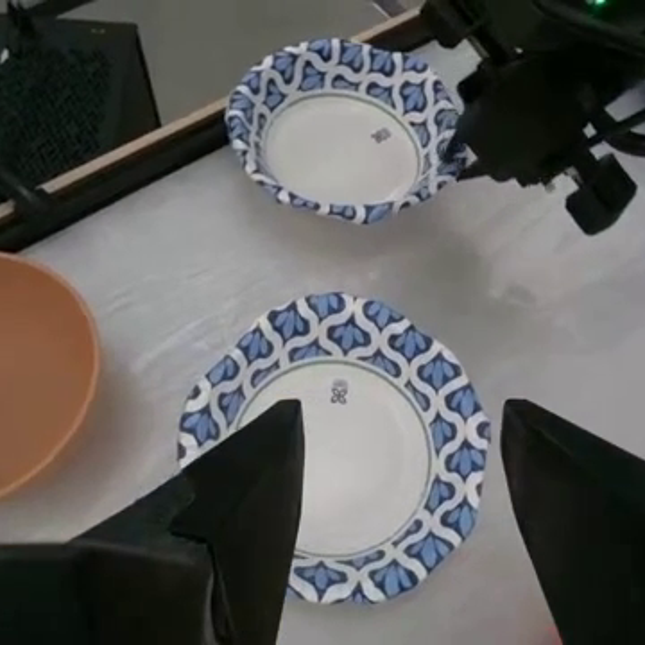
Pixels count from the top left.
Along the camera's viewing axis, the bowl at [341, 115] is 515 millimeters out.
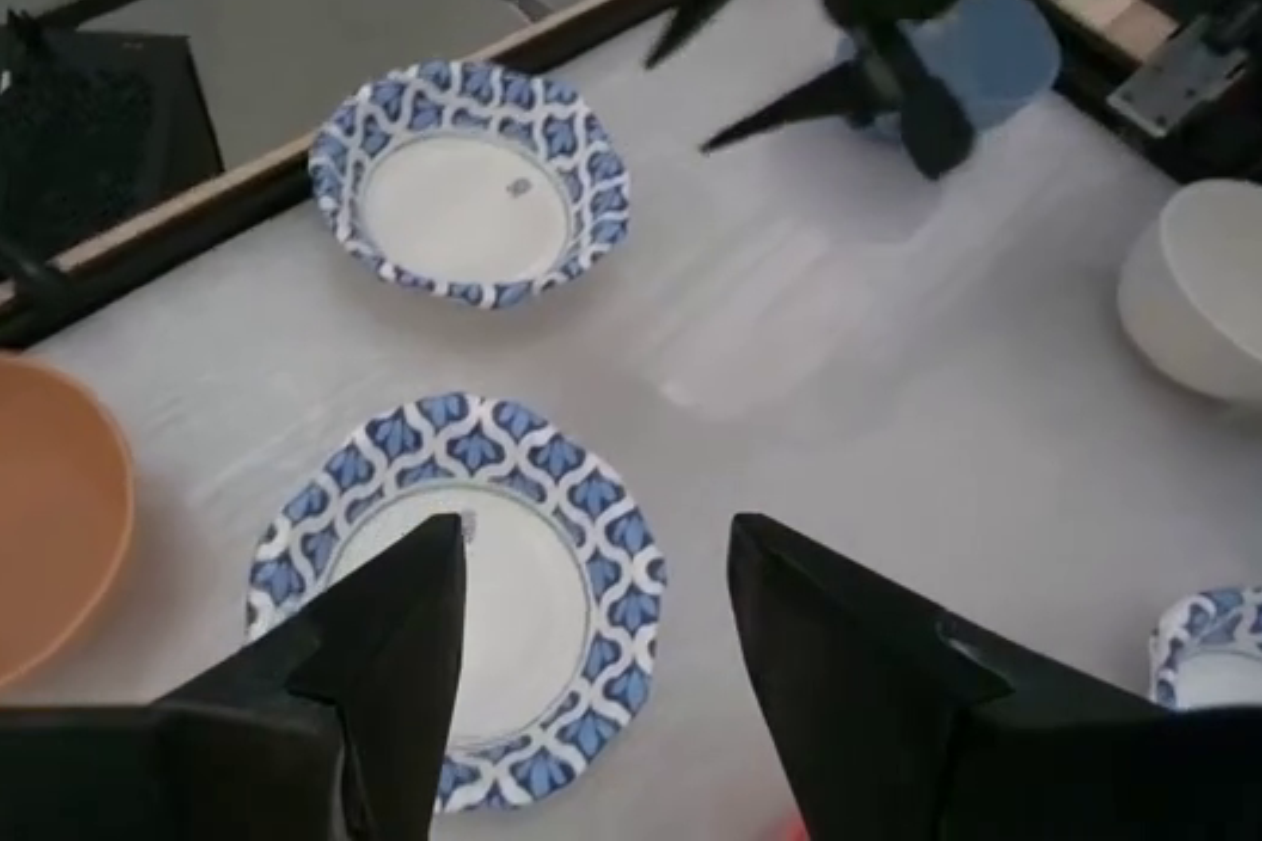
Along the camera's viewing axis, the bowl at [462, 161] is 520 millimeters out.
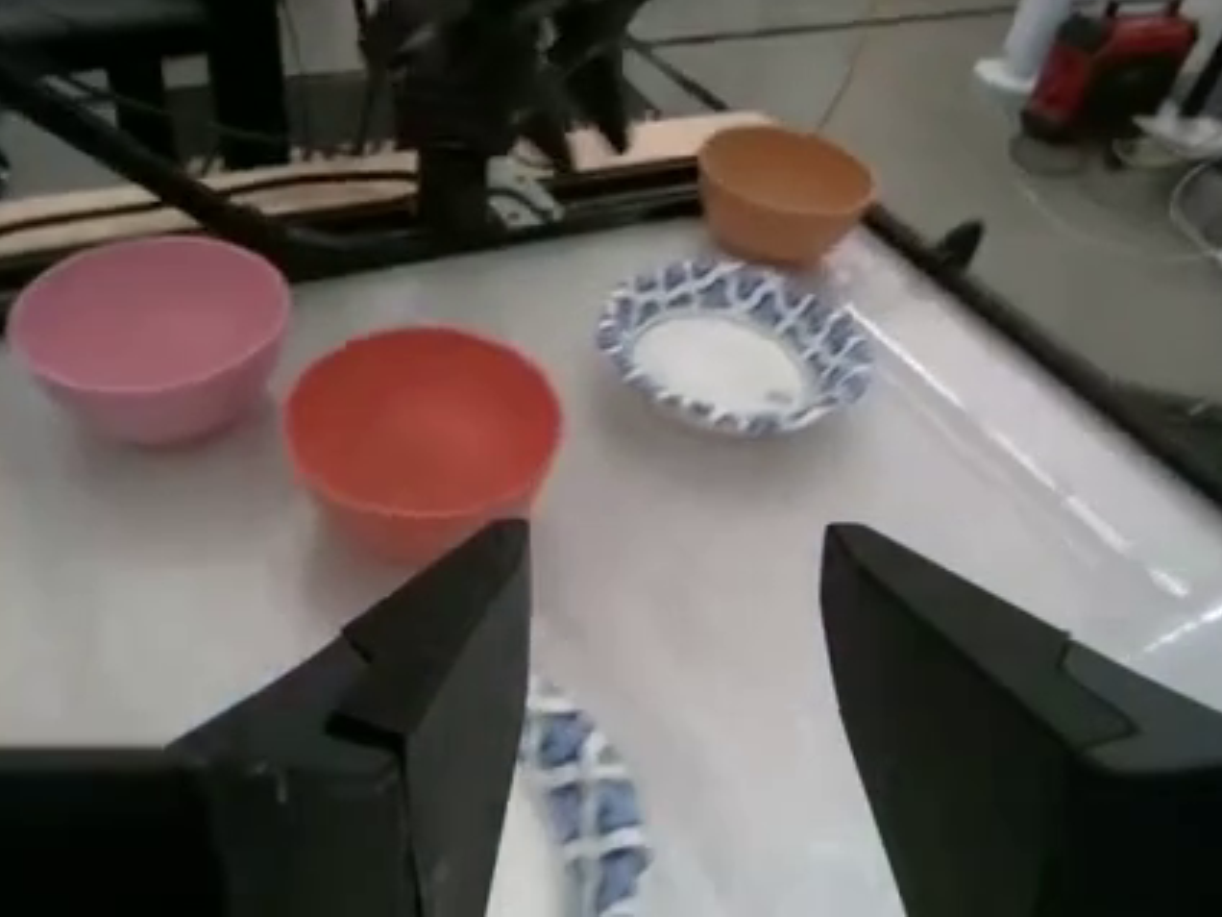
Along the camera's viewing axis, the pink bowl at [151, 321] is 569 millimeters out.
